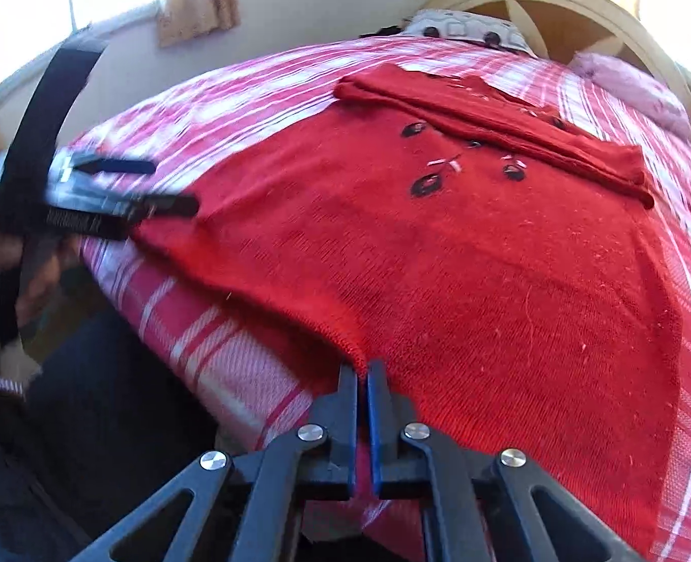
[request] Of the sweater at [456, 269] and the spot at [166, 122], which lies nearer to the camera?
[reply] The sweater at [456, 269], by the look of it.
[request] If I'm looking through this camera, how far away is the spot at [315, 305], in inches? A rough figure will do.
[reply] Close to 6 inches.
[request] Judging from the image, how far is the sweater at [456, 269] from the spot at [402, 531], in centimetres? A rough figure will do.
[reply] Somewhere around 12 centimetres.
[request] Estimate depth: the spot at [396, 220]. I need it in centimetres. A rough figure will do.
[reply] Roughly 18 centimetres.
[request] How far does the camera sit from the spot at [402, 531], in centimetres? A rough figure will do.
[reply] Its depth is about 9 centimetres.
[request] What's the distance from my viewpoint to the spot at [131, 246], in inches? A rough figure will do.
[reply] It's about 8 inches away.
